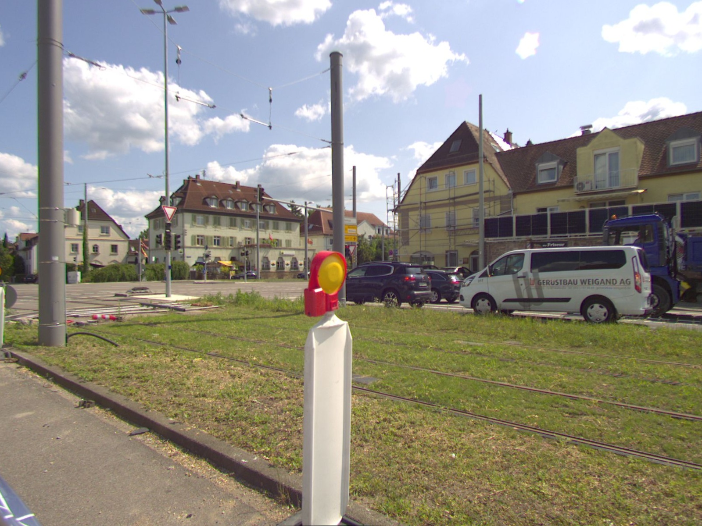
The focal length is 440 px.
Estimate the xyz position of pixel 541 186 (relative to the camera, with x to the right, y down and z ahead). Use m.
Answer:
(12.27, -4.76, 28.64)

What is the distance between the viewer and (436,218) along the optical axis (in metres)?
34.3

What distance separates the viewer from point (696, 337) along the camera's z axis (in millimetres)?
8332

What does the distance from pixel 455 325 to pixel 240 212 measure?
213 ft

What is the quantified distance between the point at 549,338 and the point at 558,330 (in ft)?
2.30

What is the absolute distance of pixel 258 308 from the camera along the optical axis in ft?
51.6

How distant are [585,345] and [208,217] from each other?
6417 cm

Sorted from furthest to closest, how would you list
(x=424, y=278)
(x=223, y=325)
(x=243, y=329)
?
(x=424, y=278), (x=223, y=325), (x=243, y=329)

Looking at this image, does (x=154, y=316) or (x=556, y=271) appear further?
(x=154, y=316)

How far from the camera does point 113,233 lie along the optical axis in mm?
73247

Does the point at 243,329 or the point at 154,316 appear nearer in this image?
the point at 243,329

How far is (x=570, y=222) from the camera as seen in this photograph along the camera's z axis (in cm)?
2291

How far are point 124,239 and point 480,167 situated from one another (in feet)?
212

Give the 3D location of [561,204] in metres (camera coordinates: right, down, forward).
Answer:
(13.30, -3.64, 28.11)

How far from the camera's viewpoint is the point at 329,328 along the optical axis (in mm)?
10946

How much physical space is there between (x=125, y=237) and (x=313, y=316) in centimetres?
7211

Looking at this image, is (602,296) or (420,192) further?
(420,192)

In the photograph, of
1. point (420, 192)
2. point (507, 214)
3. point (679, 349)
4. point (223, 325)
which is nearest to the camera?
point (679, 349)

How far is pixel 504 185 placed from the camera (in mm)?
30622

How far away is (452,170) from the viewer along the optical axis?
109 feet

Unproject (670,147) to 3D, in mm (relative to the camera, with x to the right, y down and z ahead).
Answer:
(17411, -6127, 24454)

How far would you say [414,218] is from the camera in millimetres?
35696

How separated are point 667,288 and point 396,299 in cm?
842
